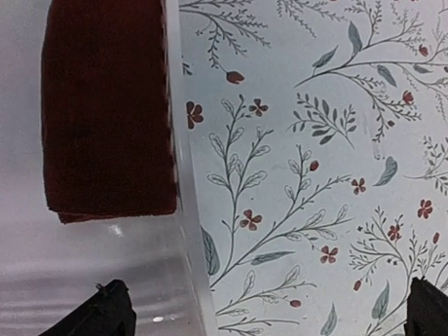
> To get to the white basket @ (30, 267), must the dark rust-red towel @ (106, 130) move right or left in the picture?
[A] right
[B] left
B
> To place the white basket @ (30, 267) at the dark rust-red towel @ (106, 130), would a person move it down or up in the picture?
[A] up
[B] down
A
